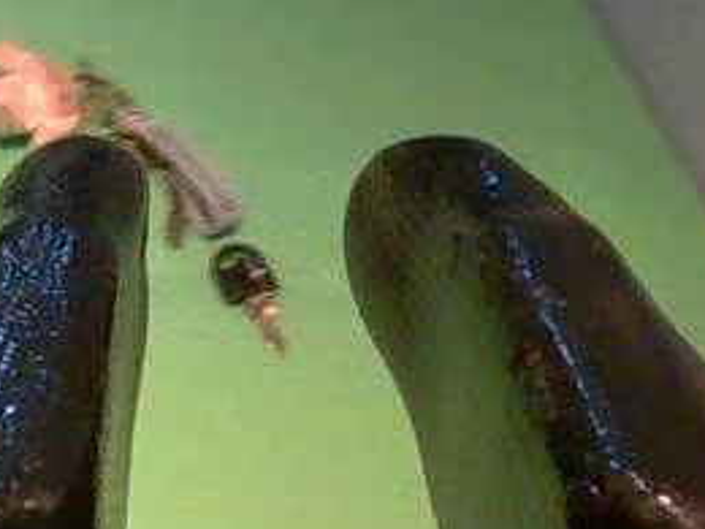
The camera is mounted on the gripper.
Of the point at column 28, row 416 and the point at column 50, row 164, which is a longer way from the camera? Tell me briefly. That would be the point at column 50, row 164.
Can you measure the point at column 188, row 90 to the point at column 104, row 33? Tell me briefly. Roughly 4.5 cm in a straight line.
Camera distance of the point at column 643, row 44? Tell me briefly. 59.5 cm.
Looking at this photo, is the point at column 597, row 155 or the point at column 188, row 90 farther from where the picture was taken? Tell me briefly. The point at column 597, row 155 is further away.
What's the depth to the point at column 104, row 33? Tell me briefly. It's about 44.9 cm away.
